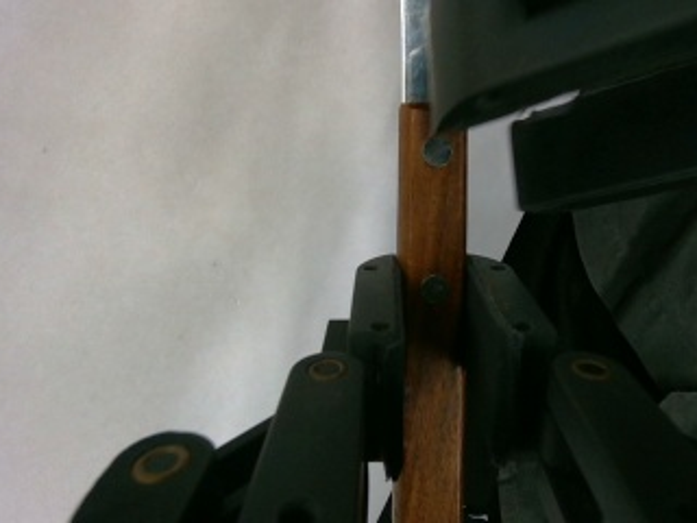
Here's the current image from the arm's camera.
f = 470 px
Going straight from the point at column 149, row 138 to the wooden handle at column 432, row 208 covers 4.0 inches.
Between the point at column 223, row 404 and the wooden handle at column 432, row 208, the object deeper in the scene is the point at column 223, row 404.
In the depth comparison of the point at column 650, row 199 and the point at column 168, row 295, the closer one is the point at column 168, row 295.
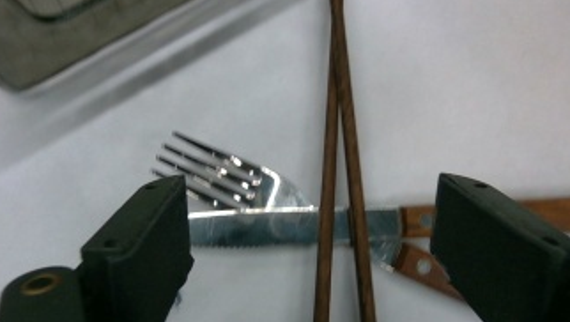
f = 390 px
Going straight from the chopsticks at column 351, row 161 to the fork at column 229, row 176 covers 2.1 inches.
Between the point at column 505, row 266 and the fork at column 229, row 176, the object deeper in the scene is the fork at column 229, row 176.
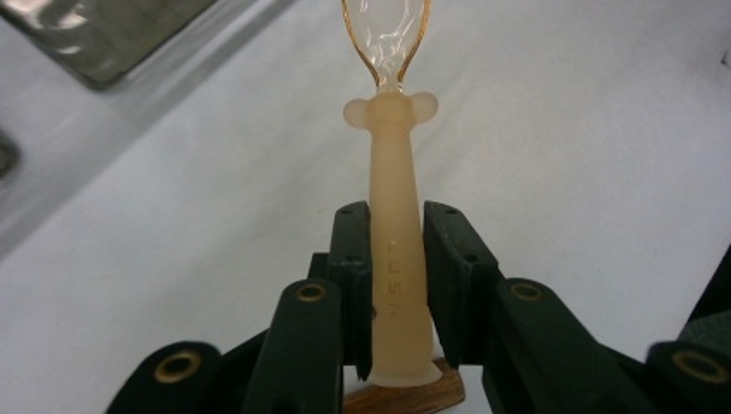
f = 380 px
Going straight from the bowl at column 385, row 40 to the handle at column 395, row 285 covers 2.5 inches.
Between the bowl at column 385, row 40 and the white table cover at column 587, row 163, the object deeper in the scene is the white table cover.
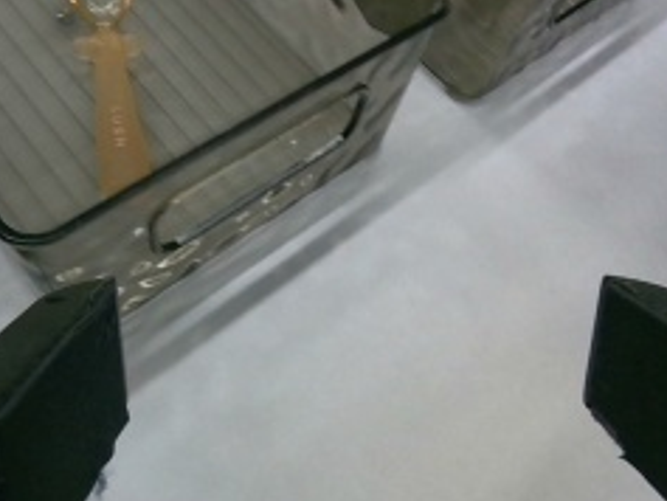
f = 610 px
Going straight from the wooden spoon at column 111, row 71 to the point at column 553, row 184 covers 7.6 inches.
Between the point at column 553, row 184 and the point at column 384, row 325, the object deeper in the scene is the point at column 553, row 184.
